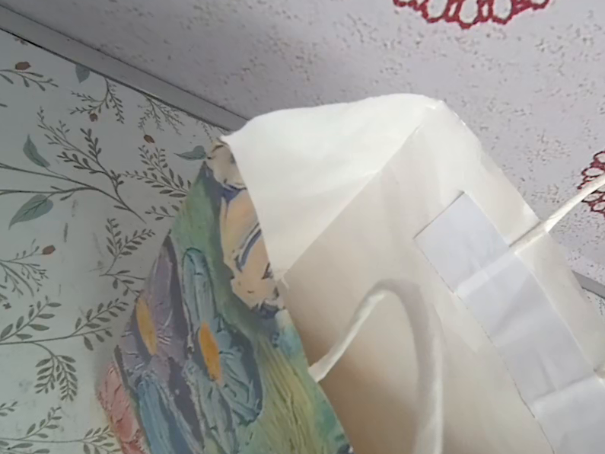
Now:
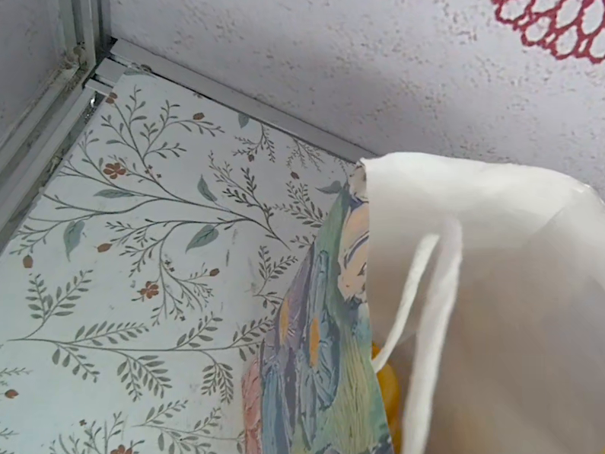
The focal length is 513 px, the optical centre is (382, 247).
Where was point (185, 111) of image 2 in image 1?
[3, 59]
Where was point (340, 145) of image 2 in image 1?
[203, 107]
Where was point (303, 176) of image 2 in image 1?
[159, 139]
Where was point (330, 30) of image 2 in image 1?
out of view
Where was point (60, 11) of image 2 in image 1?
out of view
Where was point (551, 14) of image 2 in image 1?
out of view
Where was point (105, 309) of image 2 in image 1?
out of view
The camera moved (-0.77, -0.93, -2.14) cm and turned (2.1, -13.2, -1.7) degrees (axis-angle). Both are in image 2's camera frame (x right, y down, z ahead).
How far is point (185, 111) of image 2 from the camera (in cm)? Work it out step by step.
Same point in image 1: (3, 59)
Lens distortion: small, but non-square pixels can throw off triangulation
Estimated depth ≈ 48.4 cm
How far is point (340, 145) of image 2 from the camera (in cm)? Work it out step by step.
Same point in image 1: (203, 107)
Lens distortion: small, but non-square pixels can throw off triangulation
Estimated depth ≈ 54.6 cm
